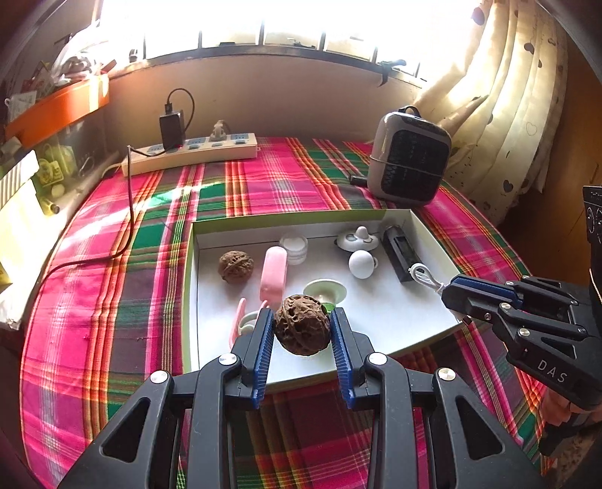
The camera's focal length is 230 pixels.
The distance separating the black battery holder at pixel (401,254) and the pink clip at pixel (274,275) is roughly 5 inches.
The depth at the open green-rimmed box at pixel (399,324) is 7 inches.
The picture puts the grey heater at pixel (408,166) at a depth of 11 inches.
Subtracting the depth of the small white jar at pixel (294,246) from that of the spot at (435,114) gives 10 inches.
